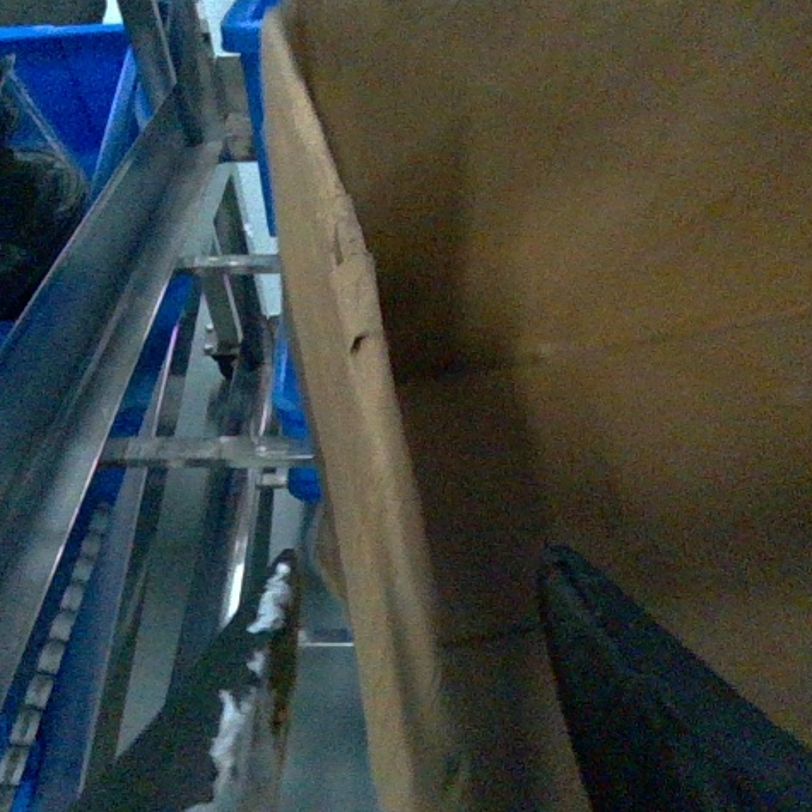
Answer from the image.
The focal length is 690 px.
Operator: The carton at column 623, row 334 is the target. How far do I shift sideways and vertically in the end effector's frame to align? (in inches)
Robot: 5.4 inches right and 3.3 inches down
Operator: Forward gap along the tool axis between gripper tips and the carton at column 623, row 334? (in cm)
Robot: about 27.7 centimeters
